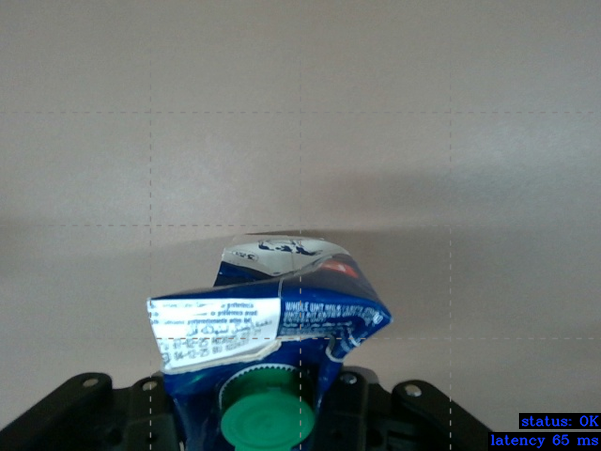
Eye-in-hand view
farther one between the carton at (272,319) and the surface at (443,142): The surface at (443,142).
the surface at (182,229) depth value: 0.301 m.
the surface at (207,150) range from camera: 0.293 m.
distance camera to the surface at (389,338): 0.311 m.
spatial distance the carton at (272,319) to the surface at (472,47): 0.284 m.
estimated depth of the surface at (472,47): 0.284 m.
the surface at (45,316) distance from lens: 0.310 m.
